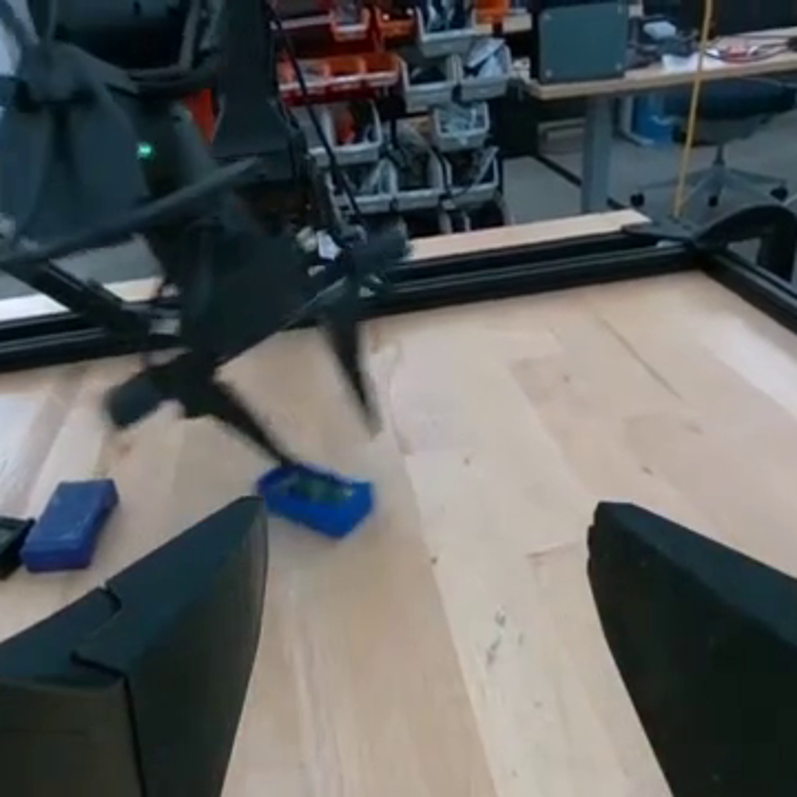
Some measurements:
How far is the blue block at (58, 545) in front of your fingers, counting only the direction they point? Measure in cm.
approximately 23.5 cm
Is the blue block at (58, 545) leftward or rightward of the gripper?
left
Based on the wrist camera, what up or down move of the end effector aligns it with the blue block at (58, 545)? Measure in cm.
down: 14.7 cm
